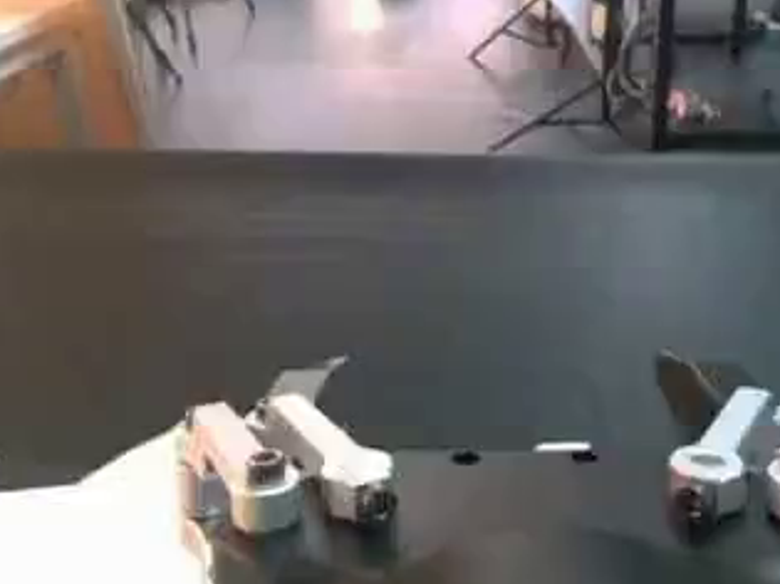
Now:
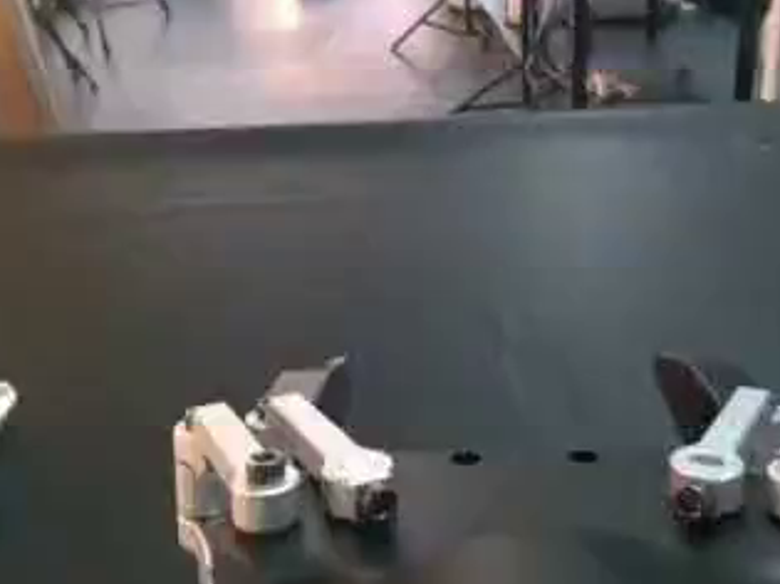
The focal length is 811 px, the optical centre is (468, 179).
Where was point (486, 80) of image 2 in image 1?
[565, 95]
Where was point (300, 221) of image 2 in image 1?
[393, 261]
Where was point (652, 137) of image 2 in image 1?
[760, 189]
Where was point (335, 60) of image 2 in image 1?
[413, 65]
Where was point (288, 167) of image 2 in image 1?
[380, 199]
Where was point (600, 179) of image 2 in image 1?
[706, 234]
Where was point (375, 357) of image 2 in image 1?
[472, 423]
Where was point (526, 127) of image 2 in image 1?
[625, 170]
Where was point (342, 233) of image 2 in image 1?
[437, 278]
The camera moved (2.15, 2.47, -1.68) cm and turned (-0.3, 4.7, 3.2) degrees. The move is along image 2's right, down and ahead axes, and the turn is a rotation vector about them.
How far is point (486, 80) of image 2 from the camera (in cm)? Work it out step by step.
In image 1: (565, 95)
Lens distortion: small
With the camera's turn undone = (565, 95) rotated by (0.3, -4.7, -3.2) degrees = (493, 88)
Disparity in y = 88 - 80 = 8 px, too small to triangulate
Depth ≈ 330.4 cm
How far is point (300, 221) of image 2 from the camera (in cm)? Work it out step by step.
In image 1: (393, 261)
Lens distortion: small
With the camera's turn undone = (393, 261) rotated by (0.3, -4.7, -3.2) degrees = (330, 264)
Disparity in y = 264 - 221 = 43 px
Pixels from centre = 264 - 179 = 85 px
Depth = (focal length · move down - pixels from centre · move ahead) / disparity = (811 · 2.47 - 85 · (-1.68)) / 43 = (2003.17 - (-142.8)) / 43 = 2145.97 / 43 = 49.9 cm
